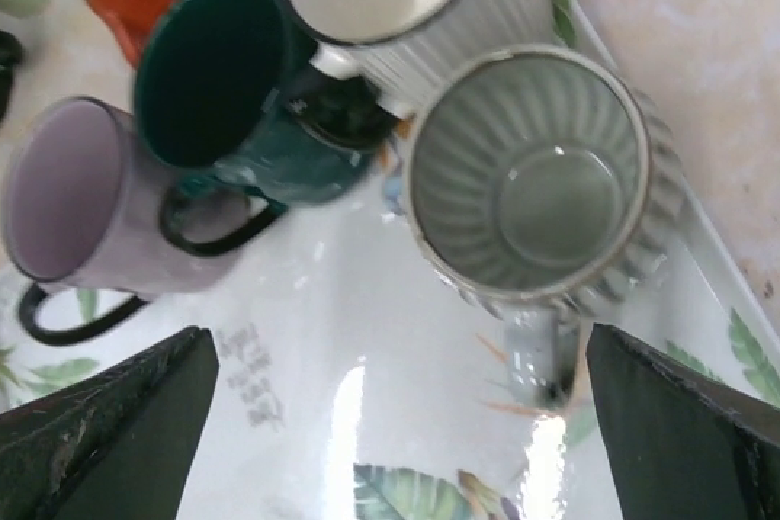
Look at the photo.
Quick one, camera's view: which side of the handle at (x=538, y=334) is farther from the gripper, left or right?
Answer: right
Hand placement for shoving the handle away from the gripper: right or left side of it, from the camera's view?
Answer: left
